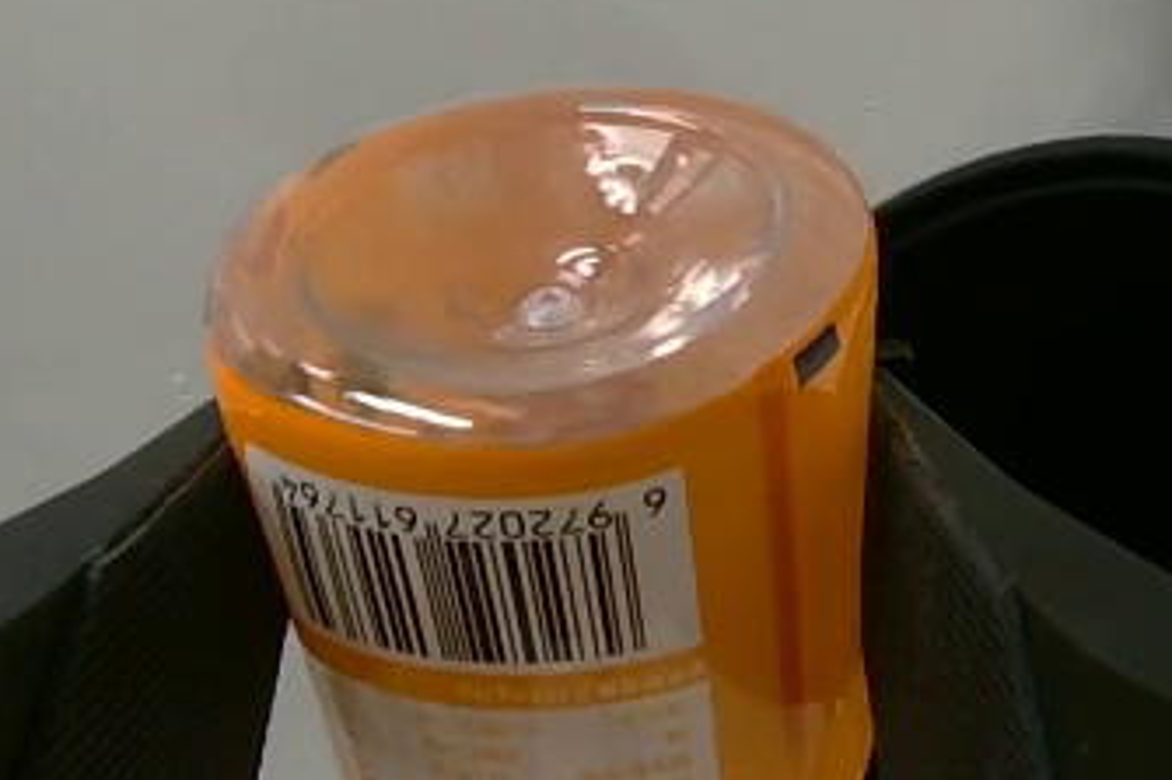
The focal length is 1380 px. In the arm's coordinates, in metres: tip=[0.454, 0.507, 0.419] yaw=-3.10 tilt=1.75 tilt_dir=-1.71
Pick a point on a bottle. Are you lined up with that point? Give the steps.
Bottle: pixel (544, 341)
Going straight down, the gripper lands at: (583, 400)
Offset right in the picture ~ 0.019 m (as if seen from straight overhead; perspective puts the point's pixel left of the landing spot)
Offset up in the picture ~ -0.024 m (as if seen from straight overhead; perspective puts the point's pixel above the landing spot)
Picture right, in the arm's axes = (cos(yaw), sin(yaw)) = (cos(-3.10), sin(-3.10)) = (-0.999, -0.042)
Picture up, in the arm's axes = (-sin(yaw), cos(yaw)) = (0.042, -0.999)
Move = offset right * picture right + offset up * picture up = 0.019 * (-0.999, -0.042) + (-0.024) * (0.042, -0.999) = (-0.020, 0.023) m
New position = tip + move = (0.454, 0.507) + (-0.020, 0.023) = (0.434, 0.530) m
Length of the move = sqrt((-0.020)**2 + 0.023**2) = 0.030 m
Lined up (within 0.02 m)? 0.030 >= 0.02, so no
